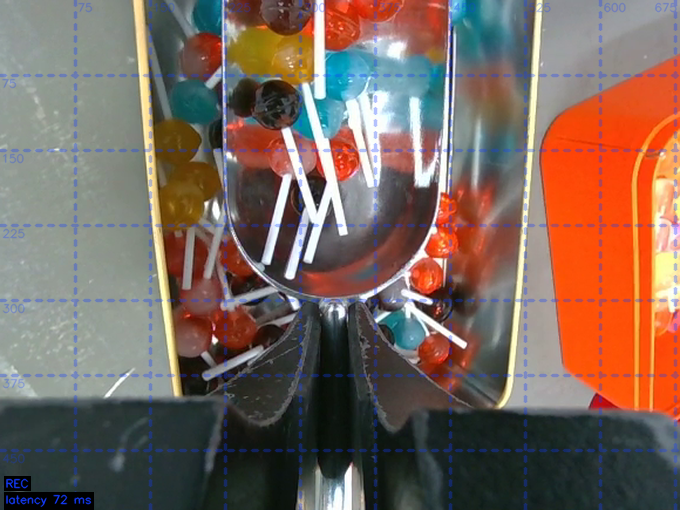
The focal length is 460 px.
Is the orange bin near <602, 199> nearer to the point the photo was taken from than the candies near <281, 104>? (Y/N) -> N
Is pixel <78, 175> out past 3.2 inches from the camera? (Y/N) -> Y
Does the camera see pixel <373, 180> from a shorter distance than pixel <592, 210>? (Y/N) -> Y
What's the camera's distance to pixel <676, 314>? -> That's 12.1 inches.
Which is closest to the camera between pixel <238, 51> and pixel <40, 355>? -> Pixel <238, 51>, by the look of it.
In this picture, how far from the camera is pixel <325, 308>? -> 5.2 inches, roughly.
